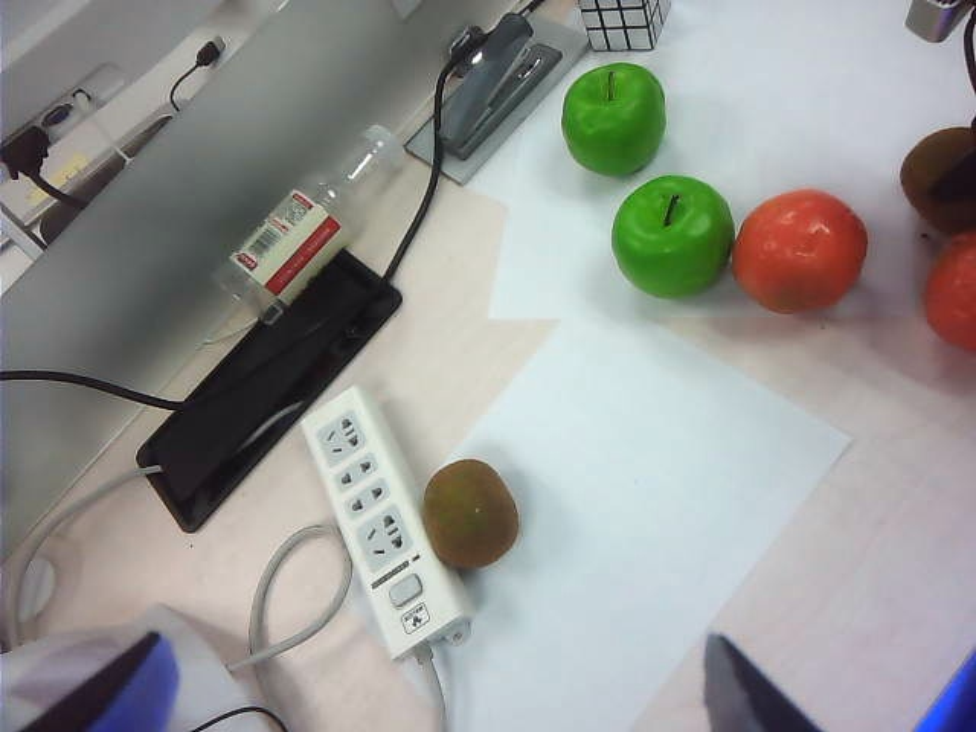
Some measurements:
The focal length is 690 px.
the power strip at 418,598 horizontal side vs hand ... left
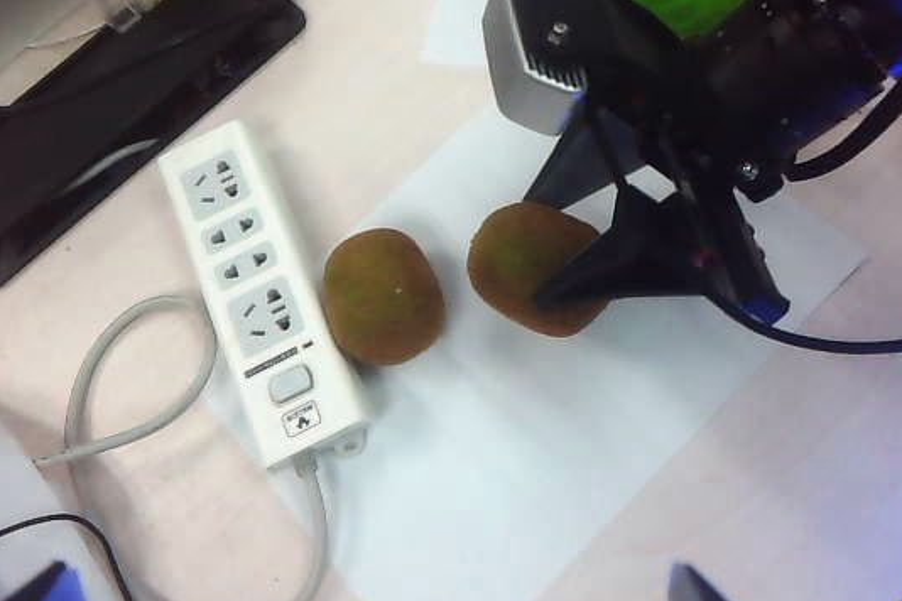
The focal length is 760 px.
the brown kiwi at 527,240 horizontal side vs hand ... right
